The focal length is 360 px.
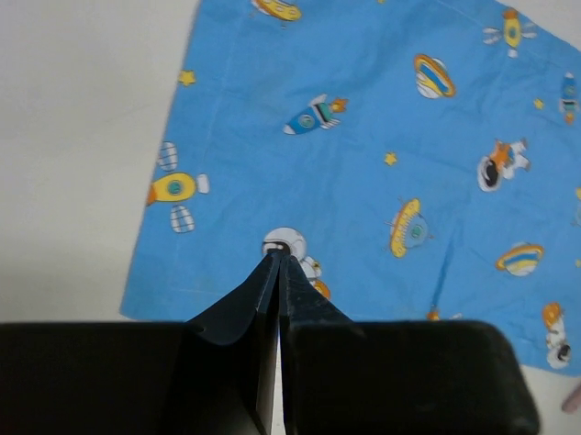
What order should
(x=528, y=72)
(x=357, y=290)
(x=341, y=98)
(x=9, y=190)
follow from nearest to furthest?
(x=9, y=190) < (x=341, y=98) < (x=357, y=290) < (x=528, y=72)

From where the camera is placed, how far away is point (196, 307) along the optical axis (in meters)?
0.277

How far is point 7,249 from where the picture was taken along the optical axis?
234mm

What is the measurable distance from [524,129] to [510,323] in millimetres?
211

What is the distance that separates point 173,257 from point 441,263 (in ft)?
0.829

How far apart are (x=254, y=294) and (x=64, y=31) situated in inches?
9.48

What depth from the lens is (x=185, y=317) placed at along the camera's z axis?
27.5 centimetres

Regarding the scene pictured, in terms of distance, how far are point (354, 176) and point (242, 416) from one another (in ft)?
0.862

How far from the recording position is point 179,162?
265 millimetres

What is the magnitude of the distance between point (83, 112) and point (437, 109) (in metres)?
0.296

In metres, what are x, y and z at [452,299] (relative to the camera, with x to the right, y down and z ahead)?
(0.164, 0.084, 0.361)

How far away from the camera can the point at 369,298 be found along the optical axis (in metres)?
0.329

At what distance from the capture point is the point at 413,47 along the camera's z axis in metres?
0.323

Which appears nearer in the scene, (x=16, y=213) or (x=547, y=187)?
(x=16, y=213)

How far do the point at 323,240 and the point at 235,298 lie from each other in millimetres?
217

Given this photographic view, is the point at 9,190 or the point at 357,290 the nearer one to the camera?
the point at 9,190

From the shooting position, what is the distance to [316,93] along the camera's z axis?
0.295 meters

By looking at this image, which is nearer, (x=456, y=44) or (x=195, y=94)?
(x=195, y=94)

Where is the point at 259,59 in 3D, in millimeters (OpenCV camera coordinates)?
(-24, -122, 278)

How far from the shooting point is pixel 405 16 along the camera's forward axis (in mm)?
318

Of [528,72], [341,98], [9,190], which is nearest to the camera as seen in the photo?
[9,190]

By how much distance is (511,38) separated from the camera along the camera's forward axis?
1.188 ft

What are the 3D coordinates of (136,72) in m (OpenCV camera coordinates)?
(-0.108, -0.101, 0.251)
